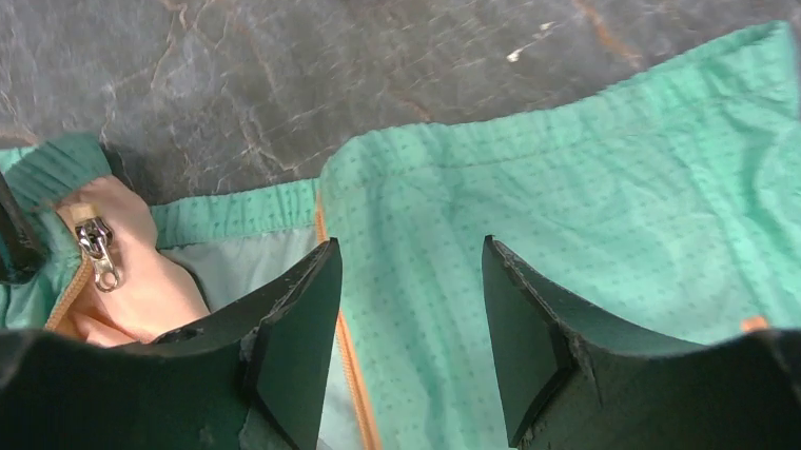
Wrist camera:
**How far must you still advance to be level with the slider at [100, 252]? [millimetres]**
About 8 mm

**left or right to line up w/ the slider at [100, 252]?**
Left

